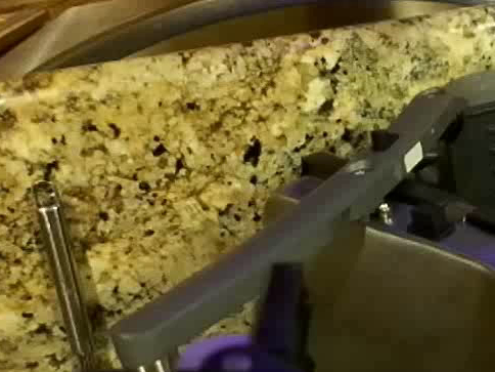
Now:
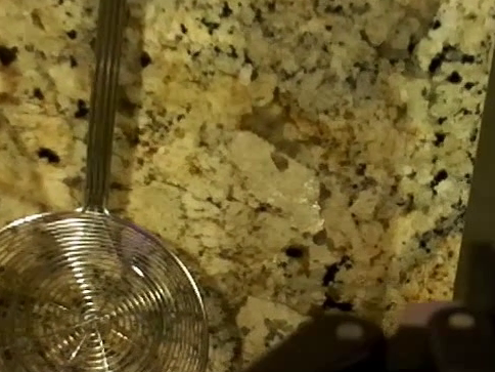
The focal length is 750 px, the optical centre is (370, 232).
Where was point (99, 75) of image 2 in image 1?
out of view
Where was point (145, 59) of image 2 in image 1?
out of view
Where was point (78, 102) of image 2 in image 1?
out of view
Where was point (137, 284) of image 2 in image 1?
out of view
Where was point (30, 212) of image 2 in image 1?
out of view
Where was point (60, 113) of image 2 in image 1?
out of view
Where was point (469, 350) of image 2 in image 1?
on the gripper
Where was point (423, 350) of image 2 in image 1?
on the gripper
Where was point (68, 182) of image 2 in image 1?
out of view
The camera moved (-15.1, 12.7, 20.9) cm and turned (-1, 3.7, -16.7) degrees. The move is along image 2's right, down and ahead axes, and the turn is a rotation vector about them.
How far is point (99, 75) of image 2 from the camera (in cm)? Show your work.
Same point in image 1: out of view, so can't triangulate
Depth by eye ≈ 36.7 cm
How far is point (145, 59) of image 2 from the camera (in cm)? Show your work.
Same point in image 1: out of view, so can't triangulate
Depth by eye ≈ 38.2 cm
